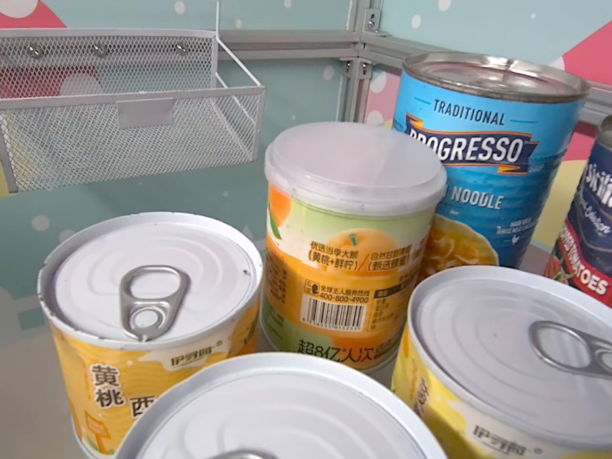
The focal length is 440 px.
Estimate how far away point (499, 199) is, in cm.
20.4
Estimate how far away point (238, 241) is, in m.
0.175
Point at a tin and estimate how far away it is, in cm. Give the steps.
Position in the image: (148, 287)
Edges: (62, 372), (239, 232)
Size in the image = sqrt((239 - 62)^2 + (372 - 232)^2) = 226 px
Actual size: about 7.7 cm
Depth = focal length * actual size / size in the image = 440 * 7.7 / 226 = 15.0 cm
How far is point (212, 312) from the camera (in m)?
0.142
